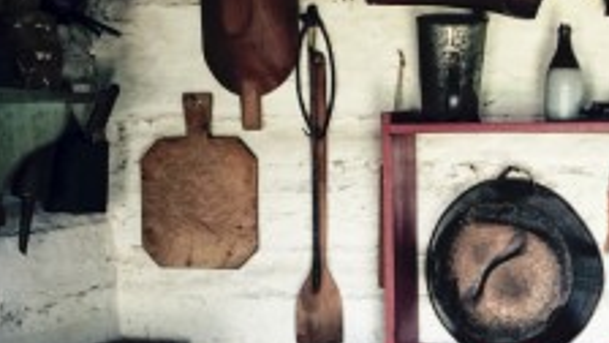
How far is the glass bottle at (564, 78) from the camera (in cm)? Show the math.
Endpoints: (564, 22), (564, 121)
Physical size ≈ 27.5 cm
Apparent size = 121 - 22 = 99 px
Focal length ≈ 1030 px
Distance = focal length × physical size / apparent size = 1030 × 27.5 / 99 = 286.1 cm
